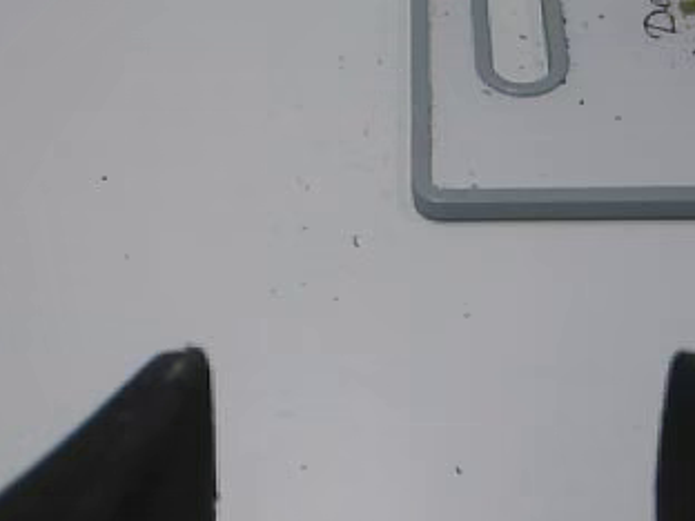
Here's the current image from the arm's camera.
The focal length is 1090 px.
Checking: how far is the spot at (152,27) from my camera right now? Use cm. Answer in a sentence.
The estimated depth of the spot at (152,27) from the camera is 49.3 cm.
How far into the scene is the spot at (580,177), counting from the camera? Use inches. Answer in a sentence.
In camera coordinates, the spot at (580,177) has a depth of 16.6 in.
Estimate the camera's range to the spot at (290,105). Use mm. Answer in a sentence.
The camera sees the spot at (290,105) at a depth of 460 mm.
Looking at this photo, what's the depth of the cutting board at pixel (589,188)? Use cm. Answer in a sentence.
From the lens, the cutting board at pixel (589,188) is about 41.9 cm away.
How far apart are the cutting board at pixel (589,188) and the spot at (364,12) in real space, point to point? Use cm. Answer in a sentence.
Measured in 3D, the distance from the cutting board at pixel (589,188) to the spot at (364,12) is 14.1 cm.
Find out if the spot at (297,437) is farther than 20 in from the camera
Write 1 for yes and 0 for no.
0
